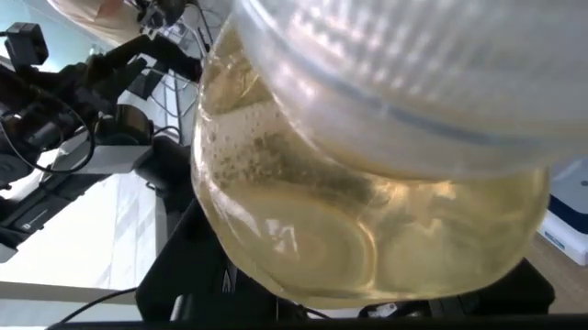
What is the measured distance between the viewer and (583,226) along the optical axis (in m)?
0.234

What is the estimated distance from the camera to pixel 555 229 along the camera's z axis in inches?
9.90

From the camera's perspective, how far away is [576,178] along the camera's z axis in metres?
0.249

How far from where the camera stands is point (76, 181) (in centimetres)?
49.7

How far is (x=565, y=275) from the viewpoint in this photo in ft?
0.887

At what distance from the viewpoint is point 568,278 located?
0.269m

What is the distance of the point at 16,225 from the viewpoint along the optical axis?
0.473 meters

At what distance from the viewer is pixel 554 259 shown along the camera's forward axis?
0.280 metres
